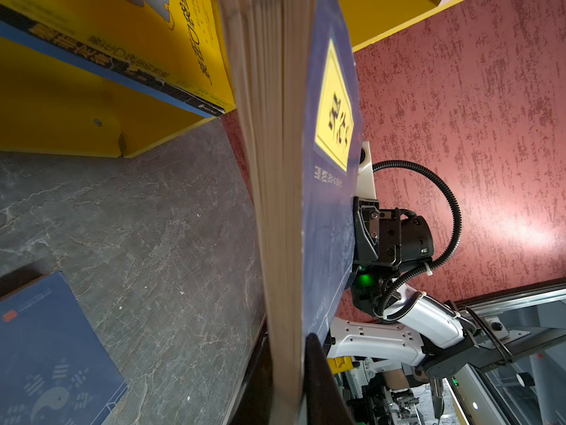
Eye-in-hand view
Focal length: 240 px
**Question:** Is it the spot at pixel (525,354) or the spot at pixel (69,309) that's closer to the camera? Reply in plain English.
**Answer:** Going with the spot at pixel (69,309).

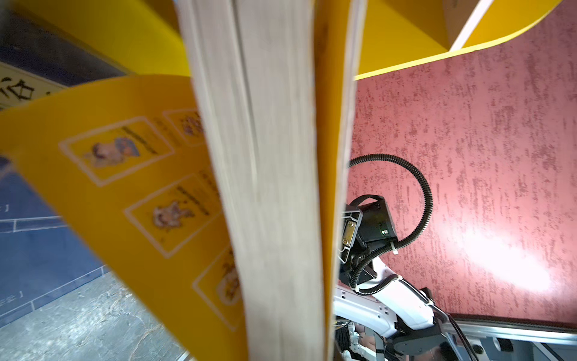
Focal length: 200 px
**Question:** Is it the spot at pixel (401,96) or the spot at pixel (430,40) that's closer to the camera? Reply in plain English.
**Answer:** Going with the spot at pixel (430,40).

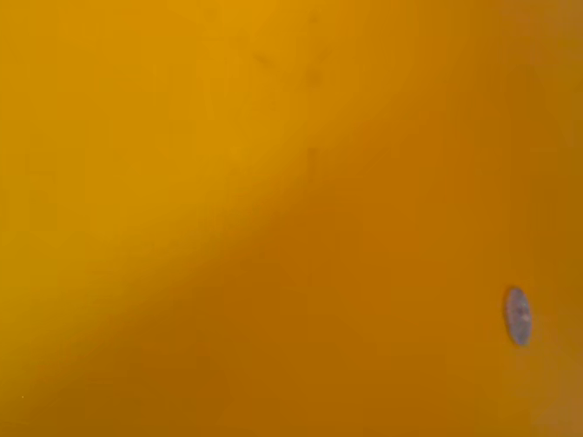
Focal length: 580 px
**Question:** Is it the spot at pixel (281,35) or the spot at pixel (471,295) that's closer to the camera? Reply in plain English.
**Answer:** Going with the spot at pixel (281,35).

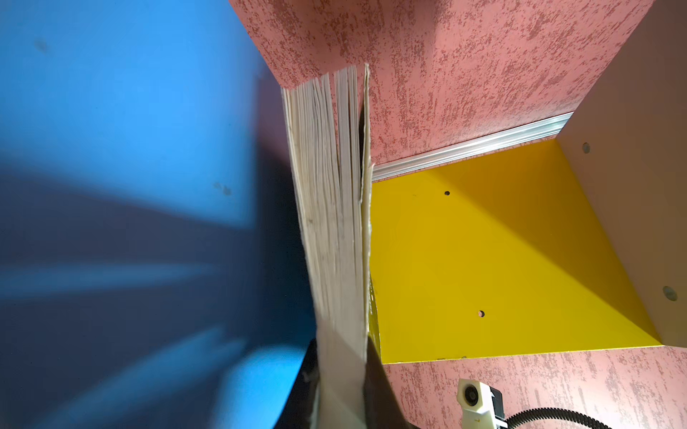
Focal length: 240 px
**Question:** Is it the spot at pixel (133,115) or the spot at pixel (425,103) that's closer to the camera? Reply in plain English.
**Answer:** Going with the spot at pixel (133,115).

